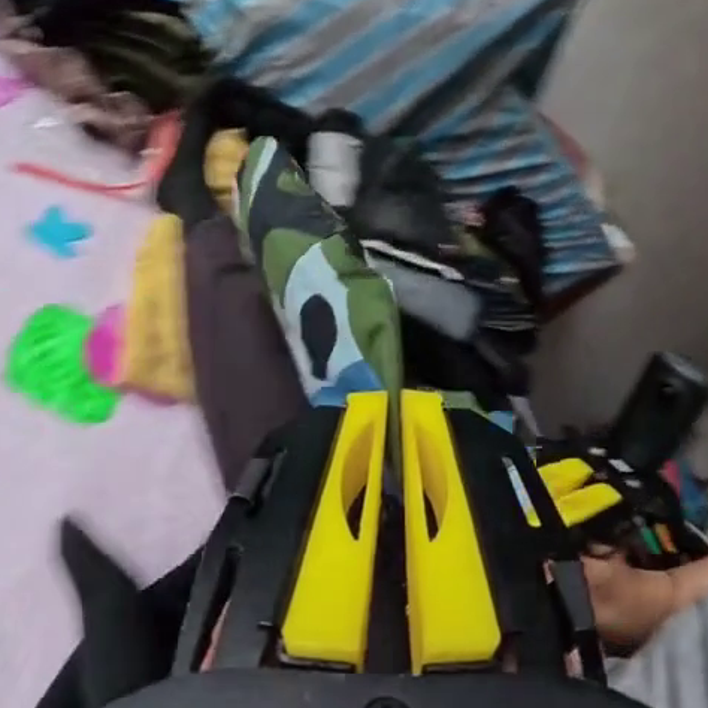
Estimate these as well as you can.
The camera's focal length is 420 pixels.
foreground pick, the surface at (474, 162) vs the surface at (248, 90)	the surface at (248, 90)
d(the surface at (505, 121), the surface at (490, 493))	1393 mm
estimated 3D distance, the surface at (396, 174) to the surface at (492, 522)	1174 mm
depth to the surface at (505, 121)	1166 mm
